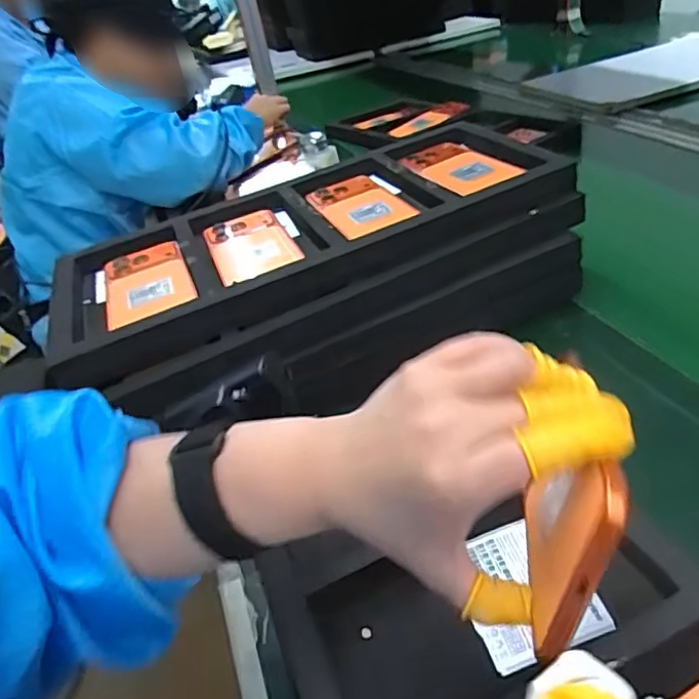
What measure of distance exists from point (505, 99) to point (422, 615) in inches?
44.43

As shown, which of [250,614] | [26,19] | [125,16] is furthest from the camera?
[26,19]

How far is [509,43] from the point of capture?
195.6 centimetres

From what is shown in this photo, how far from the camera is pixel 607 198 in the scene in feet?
2.961

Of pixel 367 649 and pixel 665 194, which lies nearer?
pixel 367 649

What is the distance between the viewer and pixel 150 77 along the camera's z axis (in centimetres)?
106.3

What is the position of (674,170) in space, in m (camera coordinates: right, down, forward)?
(0.511, -0.281, 0.867)

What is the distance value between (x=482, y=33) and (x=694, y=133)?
1320mm

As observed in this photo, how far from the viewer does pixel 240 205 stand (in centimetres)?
65.3

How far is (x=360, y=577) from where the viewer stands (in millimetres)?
367

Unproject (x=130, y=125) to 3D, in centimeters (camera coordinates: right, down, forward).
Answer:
(-31.8, -33.3, 88.5)

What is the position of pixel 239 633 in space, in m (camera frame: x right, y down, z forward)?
(-0.067, 0.177, 0.386)

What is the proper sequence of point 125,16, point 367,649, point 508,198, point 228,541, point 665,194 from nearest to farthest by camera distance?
point 228,541
point 367,649
point 508,198
point 665,194
point 125,16

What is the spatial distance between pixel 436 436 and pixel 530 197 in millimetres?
379

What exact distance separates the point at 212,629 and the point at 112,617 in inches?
21.84

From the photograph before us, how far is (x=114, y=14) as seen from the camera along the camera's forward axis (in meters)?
0.978

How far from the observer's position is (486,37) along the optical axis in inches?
77.56

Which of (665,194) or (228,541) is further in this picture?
(665,194)

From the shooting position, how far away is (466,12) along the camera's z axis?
6.945 feet

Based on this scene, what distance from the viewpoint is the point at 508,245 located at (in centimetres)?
54.3

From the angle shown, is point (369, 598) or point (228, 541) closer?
point (228, 541)

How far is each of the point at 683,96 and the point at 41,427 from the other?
124.9cm
